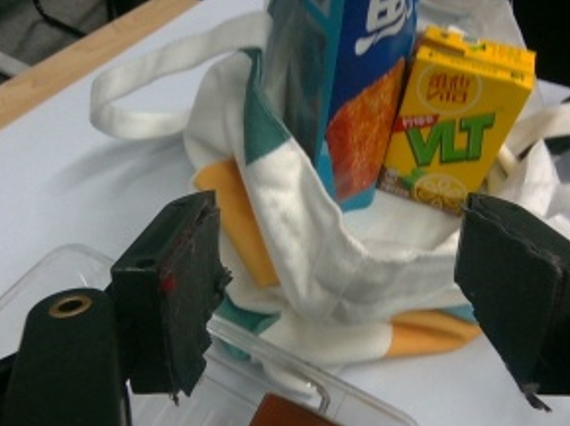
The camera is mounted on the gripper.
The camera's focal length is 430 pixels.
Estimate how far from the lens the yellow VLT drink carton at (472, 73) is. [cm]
The depth of the yellow VLT drink carton at (472, 73) is 22.5 centimetres.
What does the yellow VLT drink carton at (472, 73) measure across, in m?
The yellow VLT drink carton at (472, 73) has a width of 0.061 metres.
